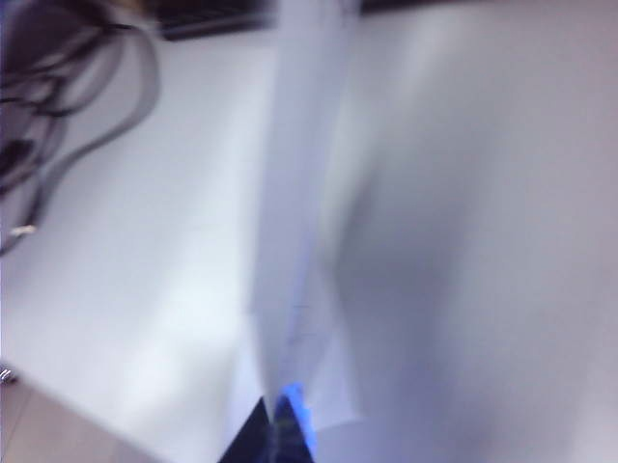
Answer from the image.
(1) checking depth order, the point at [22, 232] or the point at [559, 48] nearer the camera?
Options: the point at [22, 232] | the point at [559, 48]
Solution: the point at [559, 48]
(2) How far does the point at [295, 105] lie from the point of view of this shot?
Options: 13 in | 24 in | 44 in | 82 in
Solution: 13 in
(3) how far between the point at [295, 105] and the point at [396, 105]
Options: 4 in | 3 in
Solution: 3 in
